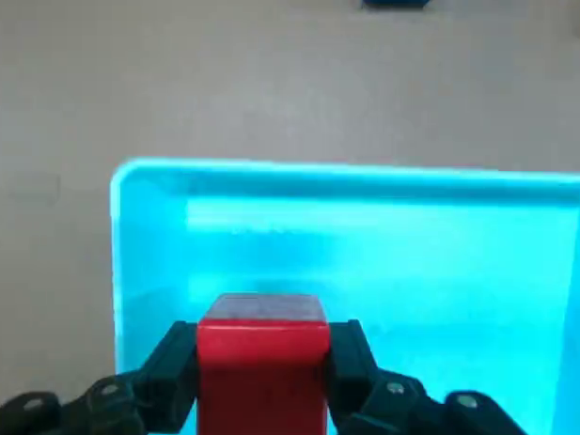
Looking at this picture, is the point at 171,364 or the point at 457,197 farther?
the point at 457,197

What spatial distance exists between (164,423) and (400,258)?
21.1 centimetres

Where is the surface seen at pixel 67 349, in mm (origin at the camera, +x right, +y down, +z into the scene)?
(-170, 101, 275)

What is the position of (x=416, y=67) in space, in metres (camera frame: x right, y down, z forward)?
(0.092, -0.109, 0.264)

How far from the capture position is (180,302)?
26.1 centimetres

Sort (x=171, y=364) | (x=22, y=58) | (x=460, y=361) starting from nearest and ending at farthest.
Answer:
(x=171, y=364) < (x=22, y=58) < (x=460, y=361)

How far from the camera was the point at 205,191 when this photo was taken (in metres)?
0.263

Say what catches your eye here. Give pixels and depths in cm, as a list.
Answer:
- box floor [410,263]: 27.6 cm
- red block [262,362]: 12.2 cm

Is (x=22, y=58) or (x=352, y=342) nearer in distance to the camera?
(x=352, y=342)

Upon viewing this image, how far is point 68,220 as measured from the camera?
26.5 centimetres

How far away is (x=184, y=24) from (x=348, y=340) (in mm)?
239

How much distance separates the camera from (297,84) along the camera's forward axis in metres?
0.261

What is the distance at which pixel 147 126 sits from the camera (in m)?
0.260

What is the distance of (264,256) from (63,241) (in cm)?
14.9

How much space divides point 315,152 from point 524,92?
0.162 m

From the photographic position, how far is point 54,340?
0.898 ft

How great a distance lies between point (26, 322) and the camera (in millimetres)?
272

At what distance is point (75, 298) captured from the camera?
27.1cm
